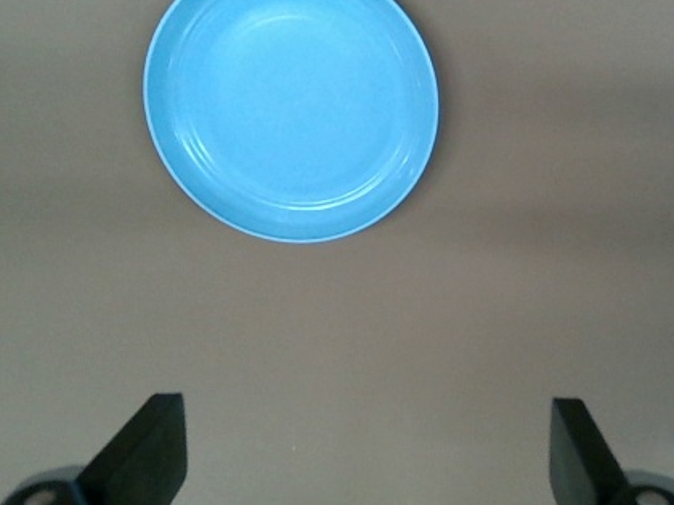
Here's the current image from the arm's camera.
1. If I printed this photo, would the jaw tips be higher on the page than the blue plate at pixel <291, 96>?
No.
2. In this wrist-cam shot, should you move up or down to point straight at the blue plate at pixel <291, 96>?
The gripper should go up.
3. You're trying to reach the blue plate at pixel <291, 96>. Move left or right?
Looks like left.
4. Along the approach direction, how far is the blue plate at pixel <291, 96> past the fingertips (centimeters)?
About 28.4 cm, forward only.
